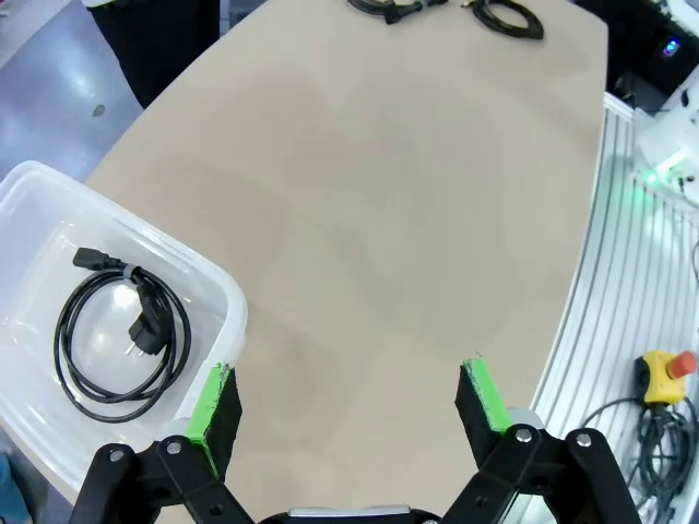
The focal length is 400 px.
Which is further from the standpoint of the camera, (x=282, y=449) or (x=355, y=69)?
(x=355, y=69)

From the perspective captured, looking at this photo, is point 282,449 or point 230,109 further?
point 230,109

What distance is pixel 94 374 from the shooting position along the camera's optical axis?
0.342 metres

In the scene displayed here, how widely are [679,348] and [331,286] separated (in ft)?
2.141

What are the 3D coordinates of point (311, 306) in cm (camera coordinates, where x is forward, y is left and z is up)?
(38.8, 3.6, -3.6)

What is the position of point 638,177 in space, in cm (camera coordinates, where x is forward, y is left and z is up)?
(63.8, -59.2, 18.8)

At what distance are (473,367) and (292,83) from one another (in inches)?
18.89

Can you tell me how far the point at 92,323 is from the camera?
0.361 meters

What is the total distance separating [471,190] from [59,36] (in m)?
3.017

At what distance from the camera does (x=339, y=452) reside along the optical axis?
1.115 feet

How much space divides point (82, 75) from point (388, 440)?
95.30 inches

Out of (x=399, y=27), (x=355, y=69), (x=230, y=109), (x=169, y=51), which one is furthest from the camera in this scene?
(x=169, y=51)

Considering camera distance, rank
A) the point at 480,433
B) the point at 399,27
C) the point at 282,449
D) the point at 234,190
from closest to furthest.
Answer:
the point at 480,433, the point at 282,449, the point at 234,190, the point at 399,27

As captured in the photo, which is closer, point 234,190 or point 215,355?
point 215,355

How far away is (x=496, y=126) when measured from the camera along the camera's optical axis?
0.481 metres

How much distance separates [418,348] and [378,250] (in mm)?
110

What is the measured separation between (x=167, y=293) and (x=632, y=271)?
718mm

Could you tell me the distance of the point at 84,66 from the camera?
1.734 metres

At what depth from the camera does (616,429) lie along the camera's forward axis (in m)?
0.481

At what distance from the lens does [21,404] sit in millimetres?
313

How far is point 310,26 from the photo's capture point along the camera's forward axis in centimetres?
54.3

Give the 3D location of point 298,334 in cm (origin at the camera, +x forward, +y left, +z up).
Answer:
(37.8, 4.8, -6.3)

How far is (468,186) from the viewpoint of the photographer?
44.4 centimetres
